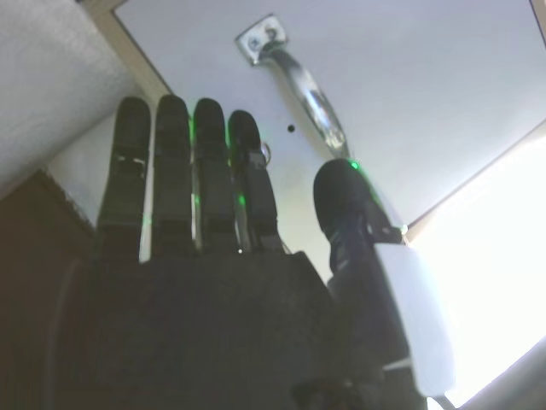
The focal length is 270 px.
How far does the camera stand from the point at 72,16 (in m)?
0.166

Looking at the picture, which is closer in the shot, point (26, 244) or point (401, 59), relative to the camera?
point (401, 59)

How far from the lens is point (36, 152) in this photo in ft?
0.952

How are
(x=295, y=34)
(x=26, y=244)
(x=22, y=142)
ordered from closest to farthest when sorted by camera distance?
(x=295, y=34), (x=22, y=142), (x=26, y=244)

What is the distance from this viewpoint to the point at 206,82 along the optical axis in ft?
0.578

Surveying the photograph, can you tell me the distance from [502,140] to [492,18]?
0.312ft

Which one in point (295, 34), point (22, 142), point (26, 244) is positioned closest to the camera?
point (295, 34)

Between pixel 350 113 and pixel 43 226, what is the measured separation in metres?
0.624

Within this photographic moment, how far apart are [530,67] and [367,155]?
16.2 centimetres

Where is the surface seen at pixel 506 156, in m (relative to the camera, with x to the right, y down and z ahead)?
(0.196, -0.054, 0.219)

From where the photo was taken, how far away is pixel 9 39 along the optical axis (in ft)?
0.486

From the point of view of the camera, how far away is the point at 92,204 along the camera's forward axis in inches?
13.99

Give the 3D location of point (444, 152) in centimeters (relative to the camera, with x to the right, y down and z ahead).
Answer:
(13.5, -5.4, 21.1)

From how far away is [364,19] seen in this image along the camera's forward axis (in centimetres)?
18.4

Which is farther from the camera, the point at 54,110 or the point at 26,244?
the point at 26,244

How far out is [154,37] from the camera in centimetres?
16.6

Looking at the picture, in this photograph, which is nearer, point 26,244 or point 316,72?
point 316,72

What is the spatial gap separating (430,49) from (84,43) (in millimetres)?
260

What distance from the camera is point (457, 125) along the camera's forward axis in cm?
20.8

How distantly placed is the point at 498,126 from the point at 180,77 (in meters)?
0.249

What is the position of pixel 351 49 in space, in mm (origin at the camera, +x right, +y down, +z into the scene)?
(54, -119, 187)

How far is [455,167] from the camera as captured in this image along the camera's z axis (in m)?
0.215

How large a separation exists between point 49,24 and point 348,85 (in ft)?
0.652
